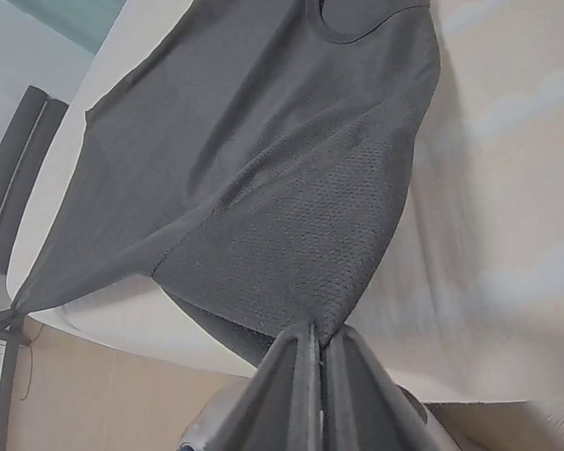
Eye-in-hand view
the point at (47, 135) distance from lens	82.8 inches.
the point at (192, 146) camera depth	12.1 inches.
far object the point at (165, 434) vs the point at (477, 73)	The point at (165, 434).
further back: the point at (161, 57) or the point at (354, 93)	The point at (161, 57).
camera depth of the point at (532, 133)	5.3 inches.
